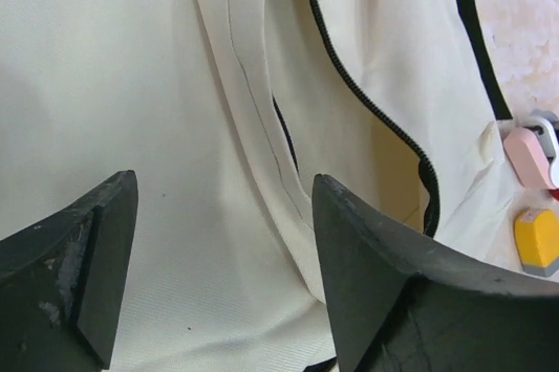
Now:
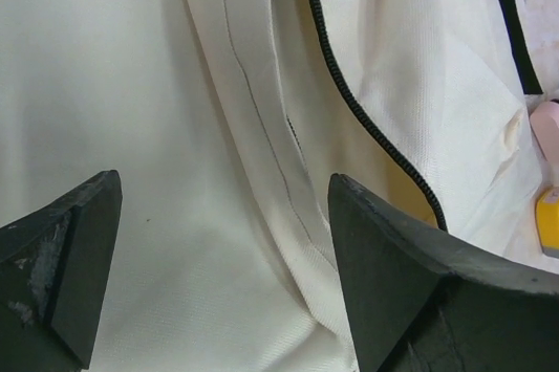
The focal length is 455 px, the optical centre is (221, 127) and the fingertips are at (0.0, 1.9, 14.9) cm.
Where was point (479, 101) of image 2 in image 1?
[457, 106]
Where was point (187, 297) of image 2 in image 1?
[198, 263]
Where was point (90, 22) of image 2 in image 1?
[121, 26]
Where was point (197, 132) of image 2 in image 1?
[206, 123]
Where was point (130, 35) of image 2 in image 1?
[153, 38]
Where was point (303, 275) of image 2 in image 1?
[300, 249]
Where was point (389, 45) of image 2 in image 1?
[383, 48]
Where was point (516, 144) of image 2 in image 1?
[490, 155]
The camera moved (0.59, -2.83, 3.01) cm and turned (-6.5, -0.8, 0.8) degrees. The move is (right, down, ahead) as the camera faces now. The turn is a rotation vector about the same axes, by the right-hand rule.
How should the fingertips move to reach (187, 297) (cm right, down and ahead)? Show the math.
Match in image 1: (198, 263)
Lens distortion: small
Corrected for the turn = (198, 263) rotated by (6.5, 0.8, -0.8) degrees = (206, 209)
Shift in y = 209 − 297 = -88 px
Pixels from centre = 209 − 127 = 82 px
Depth = (focal length × move down − pixels from centre × move ahead) ÷ shift = (455 × (-2.83) − 82 × 3.01) ÷ (-88) = (-1287.65 − 246.82) ÷ (-88) = -1534.47 ÷ (-88) = 17.4 cm
Right of the camera = (x − centre x) × depth ÷ focal length = (187 − 221) × 17.4 ÷ 455 = -1.3 cm
Down from the camera = (y − centre y) × depth ÷ focal length = (297 − 127) × 17.4 ÷ 455 = 6.5 cm
Offset = (right, down, depth) − fingertips = (-1.3, 6.5, 17.4) − (0.0, 1.9, 14.9) = (-1.3, 4.6, 2.5) cm
Between the fingers? no
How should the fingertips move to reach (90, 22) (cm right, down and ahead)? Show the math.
Match in image 1: (121, 26)
Lens distortion: small
Corrected for the turn = (121, 26) rotated by (6.5, 0.8, -0.8) degrees = (123, -28)
Shift in y = -28 − 22 = -50 px
Pixels from centre = -28 − 127 = -155 px
Depth = (focal length × move down − pixels from centre × move ahead) ÷ shift = (455 × (-2.83) − (-155) × 3.01) ÷ (-50) = (-1287.65 − (-466.55)) ÷ (-50) = -821.1 ÷ (-50) = 16.4 cm
Right of the camera = (x − centre x) × depth ÷ focal length = (90 − 221) × 16.4 ÷ 455 = -4.7 cm
Down from the camera = (y − centre y) × depth ÷ focal length = (22 − 127) × 16.4 ÷ 455 = -3.8 cm
Offset = (right, down, depth) − fingertips = (-4.7, -3.8, 16.4) − (0.0, 1.9, 14.9) = (-4.7, -5.7, 1.5) cm
Between the fingers? no
